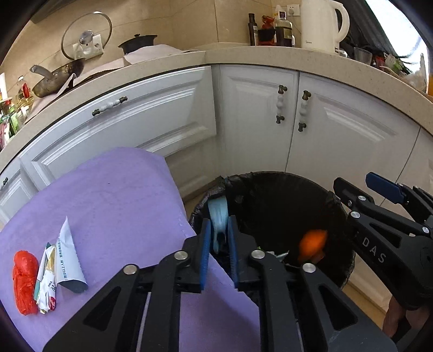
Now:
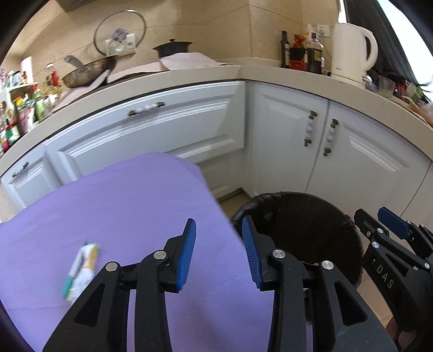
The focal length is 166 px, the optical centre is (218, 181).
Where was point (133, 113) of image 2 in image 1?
[97, 112]
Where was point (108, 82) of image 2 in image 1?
[74, 85]
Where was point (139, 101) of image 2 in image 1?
[103, 99]
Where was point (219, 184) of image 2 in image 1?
[196, 174]
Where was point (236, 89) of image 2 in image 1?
[202, 74]
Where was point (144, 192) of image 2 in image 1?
[101, 187]
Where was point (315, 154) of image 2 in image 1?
[290, 131]
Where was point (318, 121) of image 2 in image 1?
[289, 95]
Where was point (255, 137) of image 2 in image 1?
[228, 122]
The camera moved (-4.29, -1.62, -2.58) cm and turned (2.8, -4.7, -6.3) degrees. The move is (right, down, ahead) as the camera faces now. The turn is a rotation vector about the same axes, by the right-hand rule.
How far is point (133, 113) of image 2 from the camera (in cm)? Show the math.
In image 1: (97, 112)
Lens distortion: too large to triangulate
Depth ≈ 41.4 cm
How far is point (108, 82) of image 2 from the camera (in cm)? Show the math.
In image 1: (74, 85)
Lens distortion: too large to triangulate
Depth ≈ 40.3 cm
